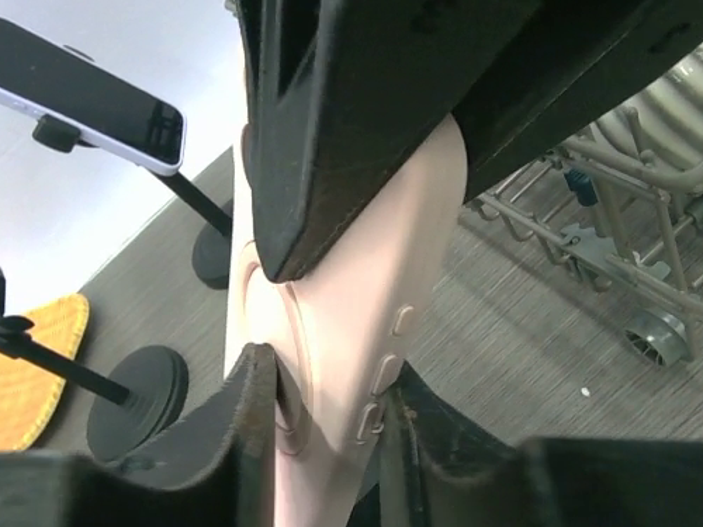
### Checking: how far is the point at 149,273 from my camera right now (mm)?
about 606 mm

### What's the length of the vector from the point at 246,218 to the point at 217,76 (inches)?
about 23.1 in

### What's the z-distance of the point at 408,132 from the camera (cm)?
about 7.1 cm

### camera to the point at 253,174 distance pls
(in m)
about 0.107 m

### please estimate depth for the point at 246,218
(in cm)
about 14.3 cm

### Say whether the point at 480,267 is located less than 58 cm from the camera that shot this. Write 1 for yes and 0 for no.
1

